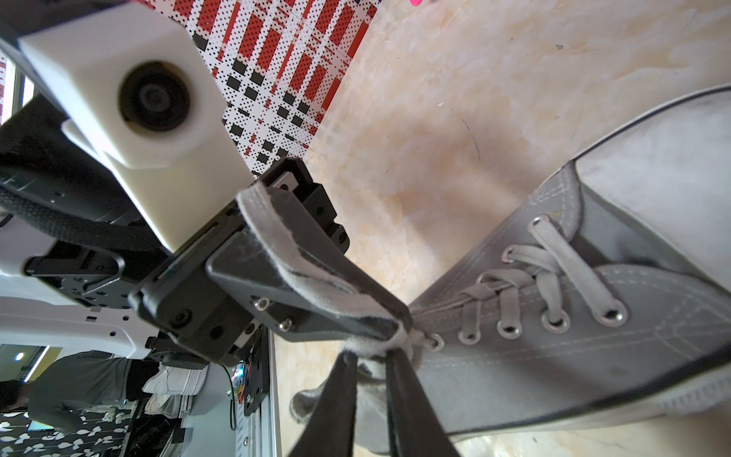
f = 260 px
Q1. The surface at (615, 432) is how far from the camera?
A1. Approximately 10.7 centimeters

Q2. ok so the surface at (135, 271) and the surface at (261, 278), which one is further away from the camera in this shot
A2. The surface at (135, 271)

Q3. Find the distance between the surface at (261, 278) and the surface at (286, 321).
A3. Approximately 3.7 centimeters

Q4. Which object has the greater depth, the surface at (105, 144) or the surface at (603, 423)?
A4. The surface at (603, 423)

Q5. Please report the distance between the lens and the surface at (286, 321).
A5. Approximately 12.7 centimeters

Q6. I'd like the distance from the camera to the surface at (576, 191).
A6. Approximately 10.8 centimeters

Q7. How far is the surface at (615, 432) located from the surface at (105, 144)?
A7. Approximately 20.8 centimeters

